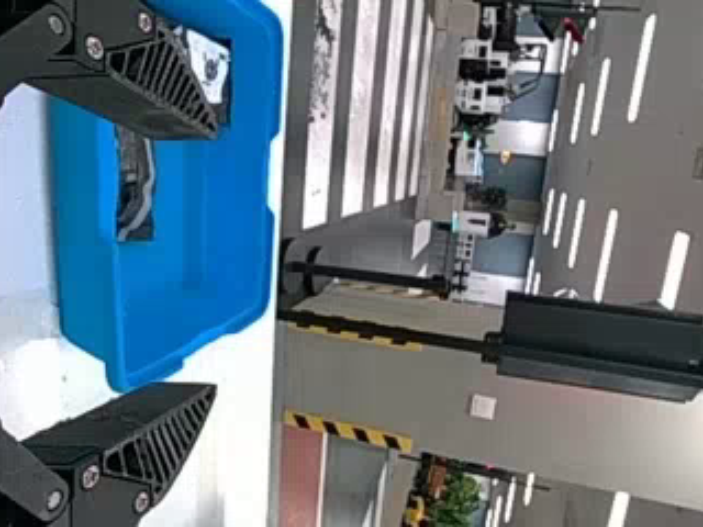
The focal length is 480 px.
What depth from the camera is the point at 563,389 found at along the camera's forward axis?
241.8 cm

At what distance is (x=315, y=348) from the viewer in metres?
2.78

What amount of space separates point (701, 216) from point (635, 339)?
2729 mm

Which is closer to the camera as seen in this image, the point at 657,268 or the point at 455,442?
the point at 455,442

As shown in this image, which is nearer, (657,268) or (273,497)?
(273,497)

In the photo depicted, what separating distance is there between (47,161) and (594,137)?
899.1 centimetres

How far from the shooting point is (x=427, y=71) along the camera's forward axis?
19.709 feet

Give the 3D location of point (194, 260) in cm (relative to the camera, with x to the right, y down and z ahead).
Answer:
(-16.9, -0.4, 52.9)

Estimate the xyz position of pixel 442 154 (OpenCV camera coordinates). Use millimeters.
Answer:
(1500, -1781, 7688)

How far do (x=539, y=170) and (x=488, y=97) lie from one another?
261.2 cm

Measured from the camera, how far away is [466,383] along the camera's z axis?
8.395 ft

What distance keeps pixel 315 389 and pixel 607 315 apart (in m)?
1.71

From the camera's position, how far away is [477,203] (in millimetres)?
11162

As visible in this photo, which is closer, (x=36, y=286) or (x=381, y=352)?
(x=36, y=286)

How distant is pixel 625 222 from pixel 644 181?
0.64m

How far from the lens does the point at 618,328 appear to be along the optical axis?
1.67m

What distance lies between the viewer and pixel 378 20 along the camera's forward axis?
11.882 feet

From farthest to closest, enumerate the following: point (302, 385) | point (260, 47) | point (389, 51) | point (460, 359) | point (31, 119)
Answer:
point (389, 51), point (302, 385), point (460, 359), point (260, 47), point (31, 119)

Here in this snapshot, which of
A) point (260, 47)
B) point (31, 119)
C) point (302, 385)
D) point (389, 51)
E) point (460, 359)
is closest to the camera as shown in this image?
point (31, 119)

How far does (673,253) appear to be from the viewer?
155.49 inches

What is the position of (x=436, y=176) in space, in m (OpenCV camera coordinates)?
(1.347, -1.374, 7.447)

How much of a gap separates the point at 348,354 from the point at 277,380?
17.07 inches

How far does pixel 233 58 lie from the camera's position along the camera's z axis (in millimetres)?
497
